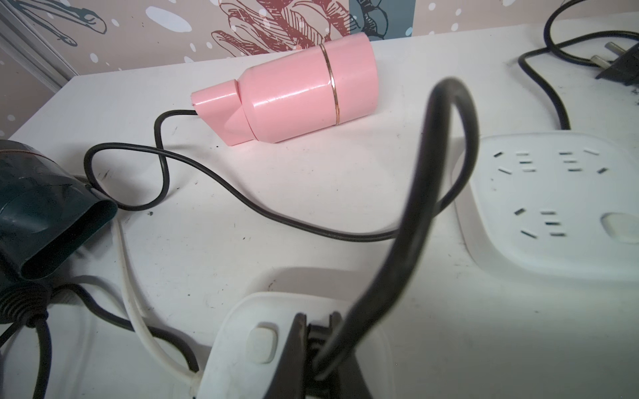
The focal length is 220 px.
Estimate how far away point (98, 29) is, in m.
0.369
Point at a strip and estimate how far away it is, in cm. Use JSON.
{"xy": [241, 311], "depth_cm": 13.0}
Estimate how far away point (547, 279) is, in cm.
12.4
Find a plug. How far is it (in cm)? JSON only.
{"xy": [313, 340], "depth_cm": 8.3}
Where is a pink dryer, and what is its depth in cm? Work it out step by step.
Pixel: (294, 89)
Edge pixels: (206, 123), (377, 69)
Apparent size = sqrt((377 - 206)^2 + (123 - 69)^2) = 179 px
Actual size ≈ 15.5 cm
Depth = focal length * actual size / apparent size = 220 * 15.5 / 179 = 19.1 cm
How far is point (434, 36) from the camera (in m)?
0.291
